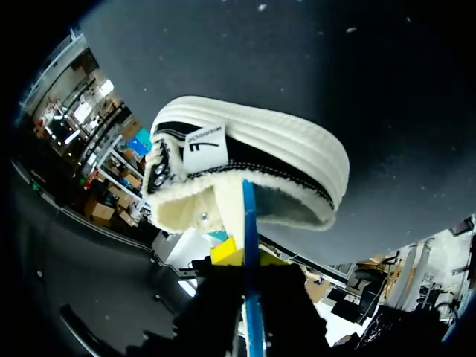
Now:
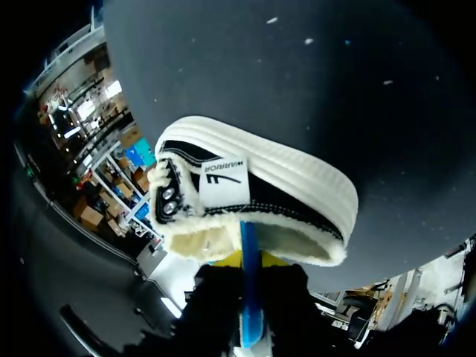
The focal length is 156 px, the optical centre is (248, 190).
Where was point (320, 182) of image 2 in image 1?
[301, 140]
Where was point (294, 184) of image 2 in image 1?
[274, 144]
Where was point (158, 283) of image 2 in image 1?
[174, 267]
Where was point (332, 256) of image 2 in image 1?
[321, 218]
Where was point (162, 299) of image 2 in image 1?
[179, 282]
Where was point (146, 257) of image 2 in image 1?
[160, 243]
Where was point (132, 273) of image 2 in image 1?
[148, 261]
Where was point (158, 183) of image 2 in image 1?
[152, 162]
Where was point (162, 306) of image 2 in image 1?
[180, 290]
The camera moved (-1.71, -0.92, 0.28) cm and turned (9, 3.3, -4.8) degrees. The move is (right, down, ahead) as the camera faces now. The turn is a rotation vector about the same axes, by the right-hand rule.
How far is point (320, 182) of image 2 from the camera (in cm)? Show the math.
Match in image 1: (301, 140)
Lens distortion: too large to triangulate
Estimated depth ~ 9.4 cm
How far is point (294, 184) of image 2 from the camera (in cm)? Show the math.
Match in image 1: (274, 144)
Lens distortion: small
Corrected for the turn = (274, 144) rotated by (-9, -3.3, 4.8) degrees = (267, 172)
Shift in x = 267 - 294 = -27 px
Pixels from centre = 267 - 248 = 19 px
Depth = (focal length * move right - pixels from centre * move ahead) / shift = (156 * (-1.71) - 19 * 0.28) / (-27) = (-266.76 - 5.32) / (-27) = -272.08 / (-27) = 10.1 cm
